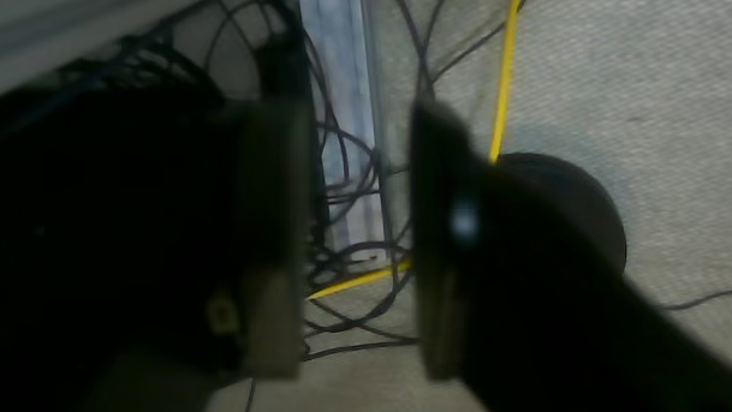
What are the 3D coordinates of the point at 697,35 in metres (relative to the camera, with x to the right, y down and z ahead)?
(0.301, -0.155, 0.598)

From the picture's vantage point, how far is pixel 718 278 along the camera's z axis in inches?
27.41

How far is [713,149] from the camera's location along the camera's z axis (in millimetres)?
640

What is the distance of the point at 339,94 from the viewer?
65.8cm

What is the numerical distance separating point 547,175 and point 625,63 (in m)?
0.129

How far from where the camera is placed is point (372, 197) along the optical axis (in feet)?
2.308

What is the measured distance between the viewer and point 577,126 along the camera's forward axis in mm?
659

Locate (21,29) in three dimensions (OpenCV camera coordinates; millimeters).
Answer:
(-114, -59, 213)

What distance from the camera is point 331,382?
891 millimetres

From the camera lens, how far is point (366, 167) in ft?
2.264

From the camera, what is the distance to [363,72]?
25.35 inches

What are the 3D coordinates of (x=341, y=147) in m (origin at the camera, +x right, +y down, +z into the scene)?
(-0.025, -0.062, 0.684)

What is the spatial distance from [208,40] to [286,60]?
9.3 cm

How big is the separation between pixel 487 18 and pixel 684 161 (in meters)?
0.240

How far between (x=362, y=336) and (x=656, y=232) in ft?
1.202

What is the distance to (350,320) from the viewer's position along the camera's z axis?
2.692 feet

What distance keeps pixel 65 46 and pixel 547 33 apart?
19.46 inches
